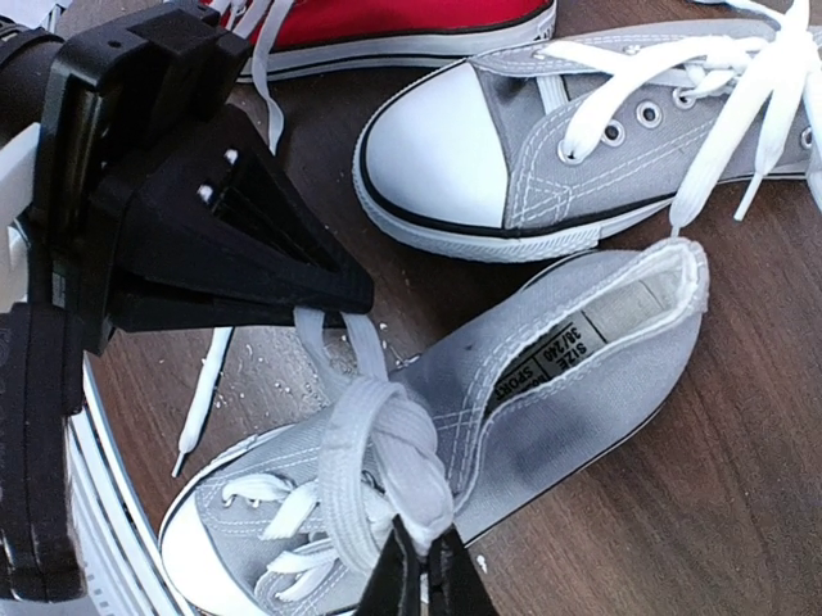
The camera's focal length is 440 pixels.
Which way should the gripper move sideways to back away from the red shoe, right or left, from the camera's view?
Right.
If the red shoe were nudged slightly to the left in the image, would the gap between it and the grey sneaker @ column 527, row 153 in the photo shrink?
No.
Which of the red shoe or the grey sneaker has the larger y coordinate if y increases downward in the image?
The grey sneaker.
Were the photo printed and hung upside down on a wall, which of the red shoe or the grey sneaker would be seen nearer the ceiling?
The grey sneaker.
